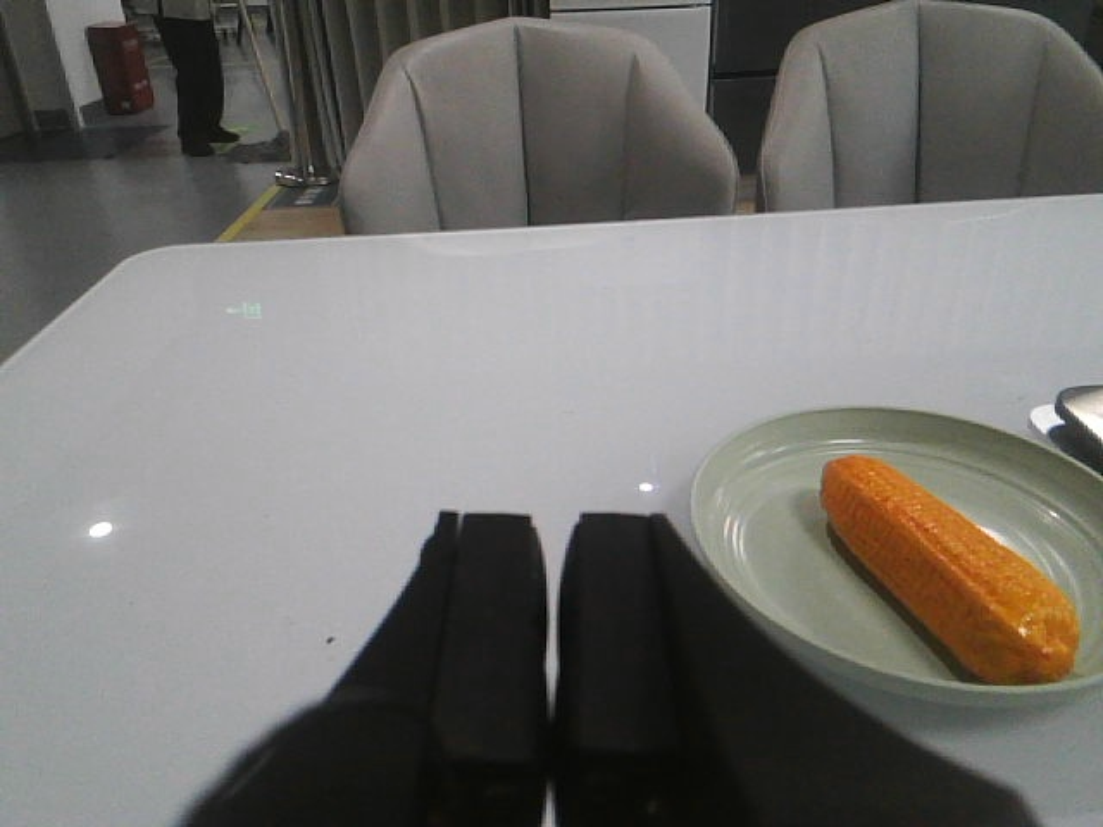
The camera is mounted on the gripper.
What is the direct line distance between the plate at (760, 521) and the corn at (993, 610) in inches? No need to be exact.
Going straight from the plate at (760, 521) to the corn at (993, 610) covers 5 inches.
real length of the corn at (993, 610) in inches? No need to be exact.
Taking its longest dimension, the corn at (993, 610) measures about 5 inches.
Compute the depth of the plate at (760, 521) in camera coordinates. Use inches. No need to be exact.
The estimated depth of the plate at (760, 521) from the camera is 16 inches.
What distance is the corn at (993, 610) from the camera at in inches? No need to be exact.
The photo places the corn at (993, 610) at a depth of 12 inches.
